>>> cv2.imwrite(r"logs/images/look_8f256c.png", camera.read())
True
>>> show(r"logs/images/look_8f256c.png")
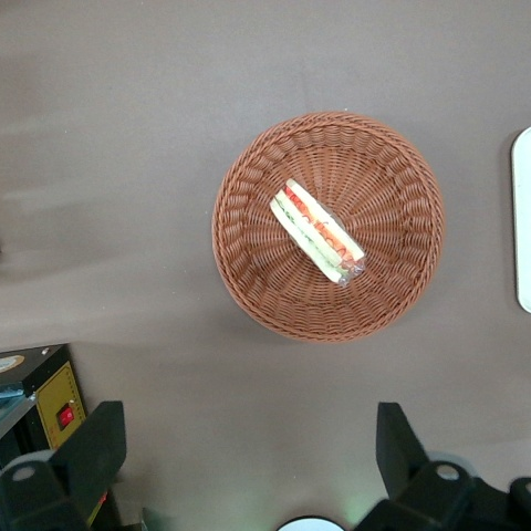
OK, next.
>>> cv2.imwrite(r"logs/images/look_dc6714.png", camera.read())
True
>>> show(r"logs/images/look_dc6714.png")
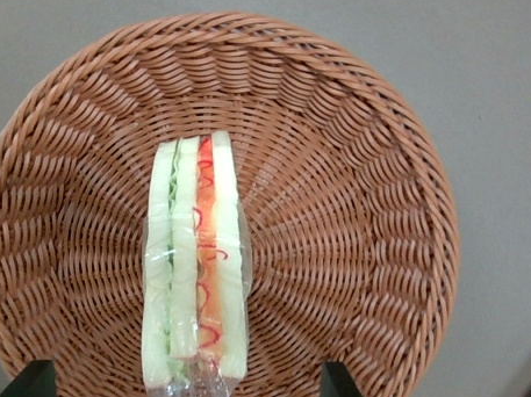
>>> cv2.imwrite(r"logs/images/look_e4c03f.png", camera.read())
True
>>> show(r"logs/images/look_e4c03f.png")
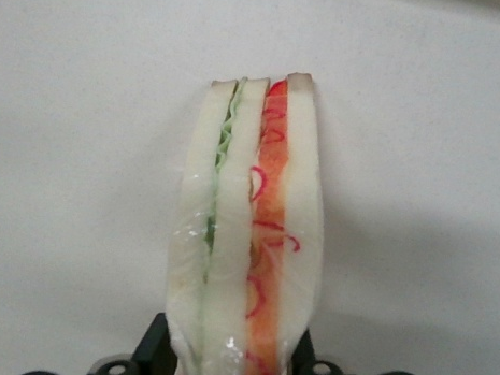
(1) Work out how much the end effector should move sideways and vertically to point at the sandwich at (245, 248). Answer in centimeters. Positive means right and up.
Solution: [0.6, 4.2]
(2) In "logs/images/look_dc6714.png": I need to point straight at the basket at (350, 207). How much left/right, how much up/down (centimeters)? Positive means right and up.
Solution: [9.7, 4.0]
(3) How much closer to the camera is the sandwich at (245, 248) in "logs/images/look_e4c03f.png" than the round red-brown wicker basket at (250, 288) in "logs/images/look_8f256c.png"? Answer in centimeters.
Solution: 44.9
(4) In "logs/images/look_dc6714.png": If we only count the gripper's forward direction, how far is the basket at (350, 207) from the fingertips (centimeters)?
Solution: 14.8
